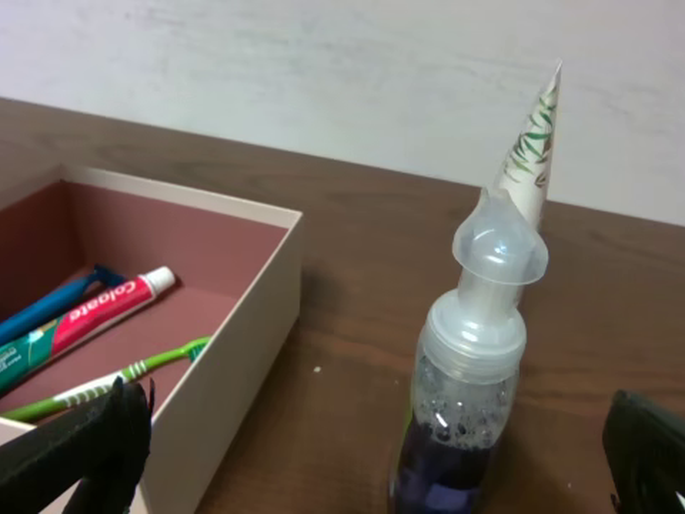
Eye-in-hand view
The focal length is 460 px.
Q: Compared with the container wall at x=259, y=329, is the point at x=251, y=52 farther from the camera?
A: Yes.
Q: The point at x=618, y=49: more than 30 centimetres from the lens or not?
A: Yes.
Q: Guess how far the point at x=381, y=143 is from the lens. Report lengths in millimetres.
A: 591 millimetres.
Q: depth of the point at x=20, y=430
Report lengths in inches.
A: 6.7 inches.
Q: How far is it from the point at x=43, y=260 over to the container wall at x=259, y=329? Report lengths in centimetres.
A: 18.3 centimetres.
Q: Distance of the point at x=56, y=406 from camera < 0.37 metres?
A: Yes.
